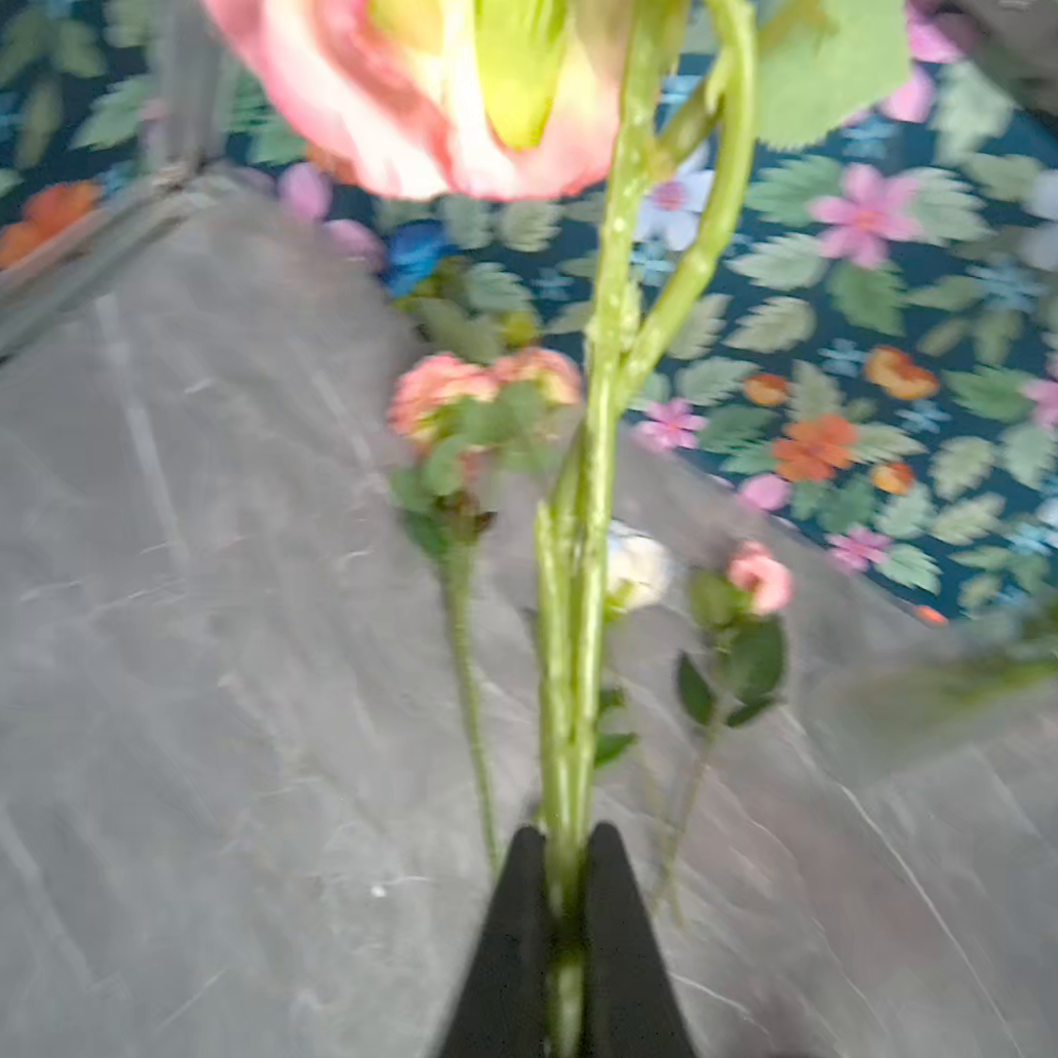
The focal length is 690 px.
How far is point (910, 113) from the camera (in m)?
0.46
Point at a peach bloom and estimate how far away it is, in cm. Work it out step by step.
Location: (758, 575)
Edge pixels: (740, 547), (781, 608)
Size in the image = sqrt((781 - 740)**2 + (608 - 547)**2) = 73 px
Physical size ~ 5.7 cm
Depth = focal length * physical size / size in the image = 690 * 5.7 / 73 = 53.9 cm
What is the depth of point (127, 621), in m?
0.35
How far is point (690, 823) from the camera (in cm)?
45.7
